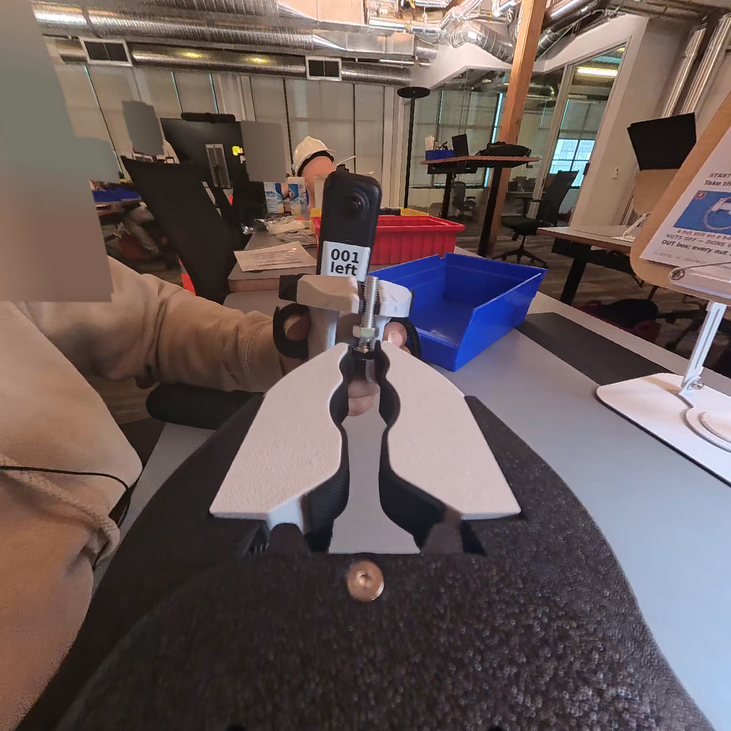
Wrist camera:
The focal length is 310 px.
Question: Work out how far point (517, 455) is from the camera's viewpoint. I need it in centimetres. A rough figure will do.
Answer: Around 8 cm

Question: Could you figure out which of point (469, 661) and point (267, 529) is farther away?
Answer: Point (267, 529)

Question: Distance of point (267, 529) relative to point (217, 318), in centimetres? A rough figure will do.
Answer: Around 34 cm

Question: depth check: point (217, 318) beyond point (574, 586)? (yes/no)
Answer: Yes

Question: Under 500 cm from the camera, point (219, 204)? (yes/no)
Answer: Yes

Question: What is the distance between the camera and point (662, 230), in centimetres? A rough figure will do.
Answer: Around 34 cm

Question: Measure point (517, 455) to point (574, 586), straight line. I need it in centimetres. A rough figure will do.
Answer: Around 3 cm

